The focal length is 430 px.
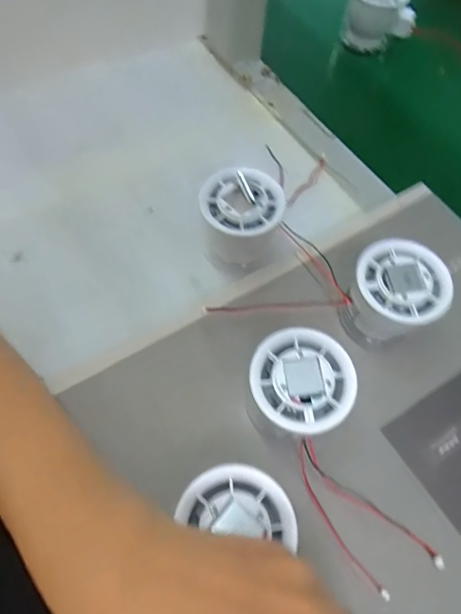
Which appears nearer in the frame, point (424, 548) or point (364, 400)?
point (424, 548)

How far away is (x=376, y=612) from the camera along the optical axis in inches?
9.09

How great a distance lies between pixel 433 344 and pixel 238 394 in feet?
0.467

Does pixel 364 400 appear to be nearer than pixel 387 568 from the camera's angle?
No

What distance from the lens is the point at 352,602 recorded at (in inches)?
9.11

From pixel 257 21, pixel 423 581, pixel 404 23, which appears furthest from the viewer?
pixel 404 23

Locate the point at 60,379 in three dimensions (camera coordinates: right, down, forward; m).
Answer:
(-0.111, 0.047, 0.284)

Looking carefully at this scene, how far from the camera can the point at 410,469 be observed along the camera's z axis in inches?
10.62

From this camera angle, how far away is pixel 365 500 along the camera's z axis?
0.255 meters

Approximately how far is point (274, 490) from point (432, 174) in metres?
0.530

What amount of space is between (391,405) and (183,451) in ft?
0.452

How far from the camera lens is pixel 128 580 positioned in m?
0.163

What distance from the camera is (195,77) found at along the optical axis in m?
0.465

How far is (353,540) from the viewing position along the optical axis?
9.65 inches

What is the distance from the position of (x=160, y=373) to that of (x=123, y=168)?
190mm

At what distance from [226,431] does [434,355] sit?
6.05 inches

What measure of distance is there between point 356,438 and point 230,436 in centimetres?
7.9

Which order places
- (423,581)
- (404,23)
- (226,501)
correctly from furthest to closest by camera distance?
(404,23) > (423,581) > (226,501)

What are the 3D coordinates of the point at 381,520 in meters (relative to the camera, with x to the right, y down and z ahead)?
(0.087, 0.123, 0.252)

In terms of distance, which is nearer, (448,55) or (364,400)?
(364,400)

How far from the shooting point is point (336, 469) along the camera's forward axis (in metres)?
0.258

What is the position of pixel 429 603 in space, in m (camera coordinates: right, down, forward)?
(0.108, 0.160, 0.235)

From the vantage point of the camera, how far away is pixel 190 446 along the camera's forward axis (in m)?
0.265
